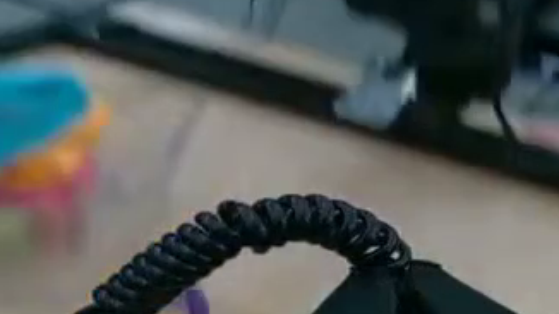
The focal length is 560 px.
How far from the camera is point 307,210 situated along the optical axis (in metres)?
0.095

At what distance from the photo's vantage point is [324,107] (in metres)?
0.486

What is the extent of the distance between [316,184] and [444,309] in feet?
1.092

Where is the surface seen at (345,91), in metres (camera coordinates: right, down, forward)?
(0.062, -0.059, 0.514)

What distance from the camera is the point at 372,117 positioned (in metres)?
0.478

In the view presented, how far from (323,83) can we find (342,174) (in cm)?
12.8

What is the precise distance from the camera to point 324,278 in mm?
333

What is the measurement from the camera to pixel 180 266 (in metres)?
0.095

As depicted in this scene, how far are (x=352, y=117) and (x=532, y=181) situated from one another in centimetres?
16.9

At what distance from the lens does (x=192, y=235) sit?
0.314ft

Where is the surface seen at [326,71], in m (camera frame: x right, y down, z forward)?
(0.047, -0.082, 0.543)

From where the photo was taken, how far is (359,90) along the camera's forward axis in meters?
0.491

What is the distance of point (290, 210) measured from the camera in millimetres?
95
